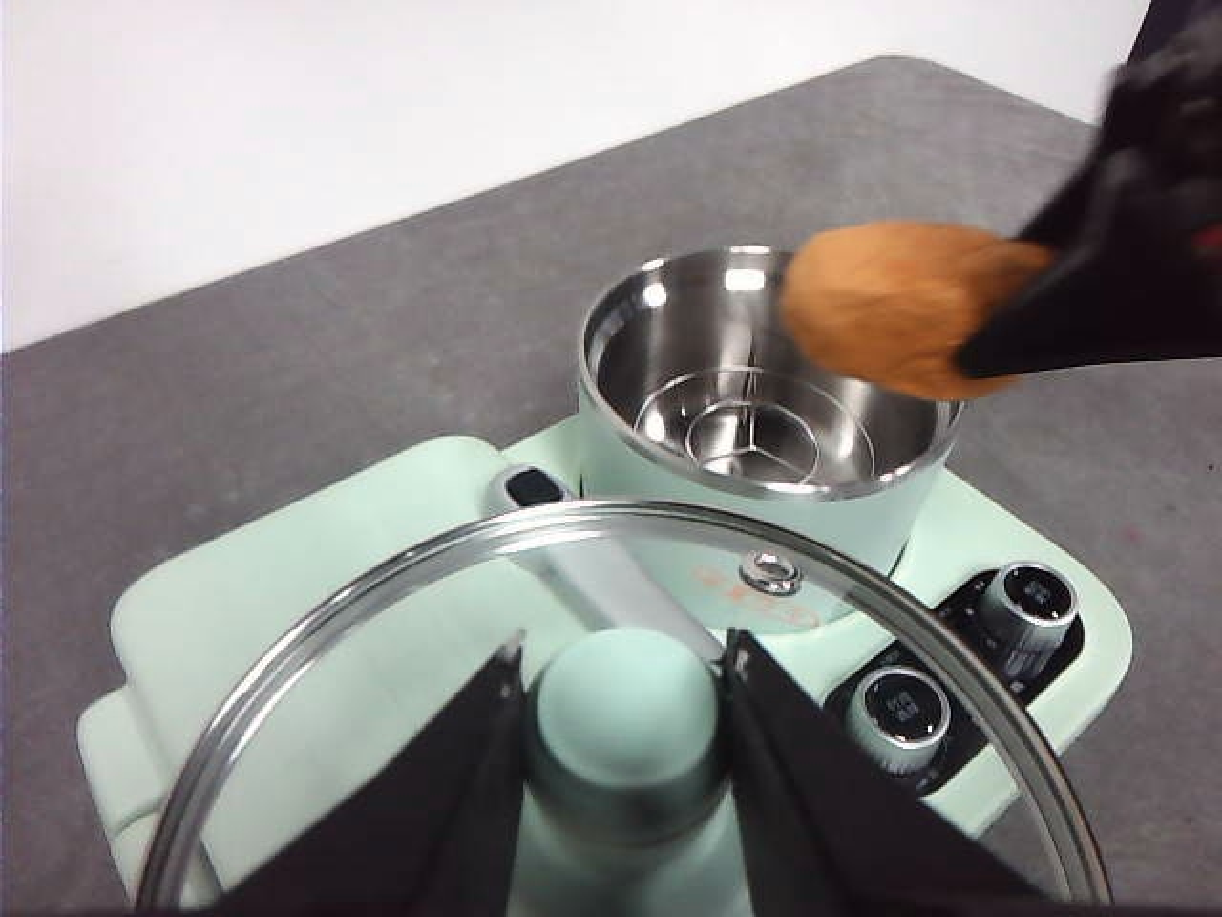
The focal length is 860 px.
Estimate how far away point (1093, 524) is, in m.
0.486
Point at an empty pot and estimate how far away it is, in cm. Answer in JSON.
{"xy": [764, 402], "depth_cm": 42.4}
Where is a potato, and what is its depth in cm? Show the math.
Pixel: (898, 308)
Edges: (883, 386), (929, 224)
Size in the image = √((929 - 883)² + (386 - 224)²) = 168 px
Real size ≈ 4.8 cm
Distance from the camera = focal length · real size / size in the image = 860 · 4.8 / 168 = 24.6 cm
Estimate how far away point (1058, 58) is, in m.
1.237
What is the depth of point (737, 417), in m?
0.421
